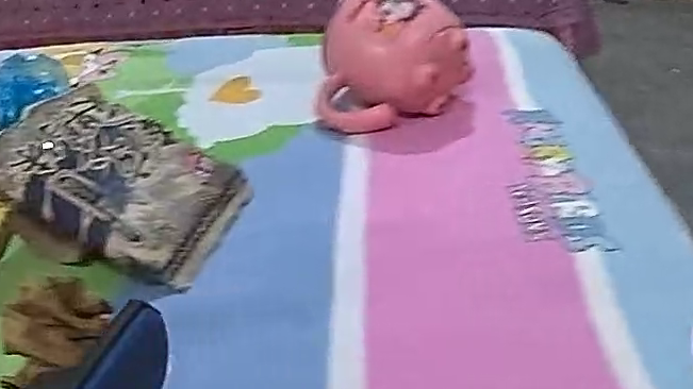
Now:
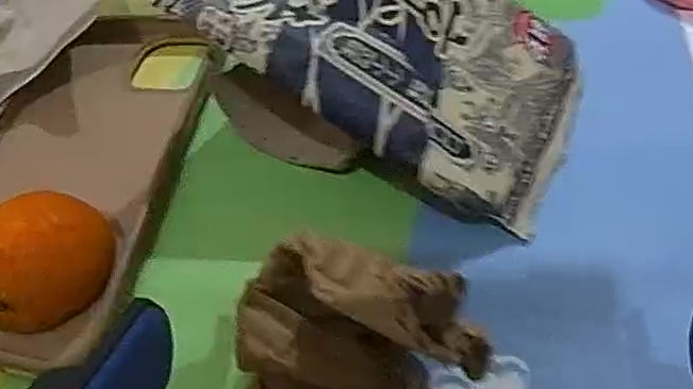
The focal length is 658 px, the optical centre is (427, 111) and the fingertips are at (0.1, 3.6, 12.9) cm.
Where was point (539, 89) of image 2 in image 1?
[197, 201]
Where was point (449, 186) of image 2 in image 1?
[124, 257]
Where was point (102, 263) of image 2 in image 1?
out of view
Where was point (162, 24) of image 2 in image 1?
out of view
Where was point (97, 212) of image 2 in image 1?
out of view
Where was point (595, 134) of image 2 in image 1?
[248, 227]
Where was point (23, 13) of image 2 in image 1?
out of view
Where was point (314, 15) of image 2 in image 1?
[50, 167]
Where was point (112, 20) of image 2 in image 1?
out of view
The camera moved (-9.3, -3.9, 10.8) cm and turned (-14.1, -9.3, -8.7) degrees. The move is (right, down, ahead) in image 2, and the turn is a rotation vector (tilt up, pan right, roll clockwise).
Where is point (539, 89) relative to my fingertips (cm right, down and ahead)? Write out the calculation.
Same point in image 1: (197, 201)
Lens distortion: too large to triangulate
Depth by eye ≈ 20.1 cm
Right of the camera = (x - centre x) * depth / focal length = (539 - 427) * 20.1 / 658 = 3.4 cm
Down from the camera = (y - centre y) * depth / focal length = (89 - 111) * 20.1 / 658 = -0.7 cm
From the fingertips = (right, down, depth) - fingertips = (3.4, -0.7, 20.1) - (0.1, 3.6, 12.9) = (3.3, -4.3, 7.2) cm
Between the fingers? no
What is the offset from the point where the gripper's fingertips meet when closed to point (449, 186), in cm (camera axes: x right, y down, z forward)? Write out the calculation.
Same point in image 1: (124, 257)
Lens distortion: too large to triangulate
Depth by eye ≈ 16.4 cm
Right of the camera = (x - centre x) * depth / focal length = (449 - 427) * 16.4 / 658 = 0.5 cm
Down from the camera = (y - centre y) * depth / focal length = (186 - 111) * 16.4 / 658 = 1.9 cm
From the fingertips = (right, down, depth) - fingertips = (0.5, 1.9, 16.4) - (0.1, 3.6, 12.9) = (0.4, -1.7, 3.5) cm
Between the fingers? no
